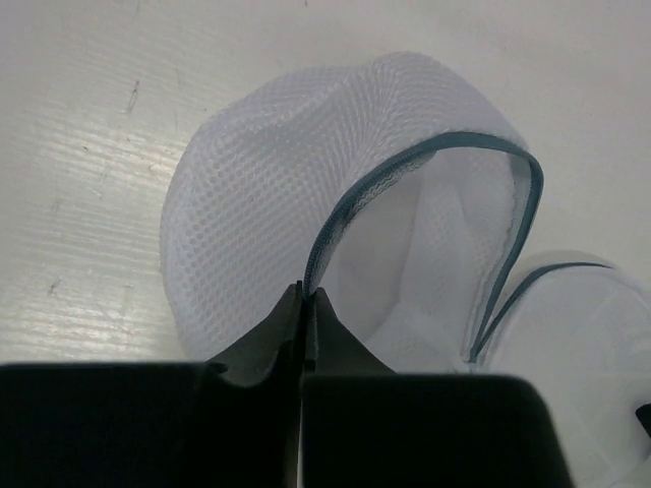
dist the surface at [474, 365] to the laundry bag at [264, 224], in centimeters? I get 15.7 centimeters.
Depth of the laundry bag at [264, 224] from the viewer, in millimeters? Depth: 194 millimeters.
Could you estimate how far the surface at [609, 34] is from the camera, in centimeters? It's about 27.0 centimeters away.
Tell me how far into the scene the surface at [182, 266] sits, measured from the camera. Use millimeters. Approximately 193 millimeters.
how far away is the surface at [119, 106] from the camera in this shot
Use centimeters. Roughly 19.7 centimeters.
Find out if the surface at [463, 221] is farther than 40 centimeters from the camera no
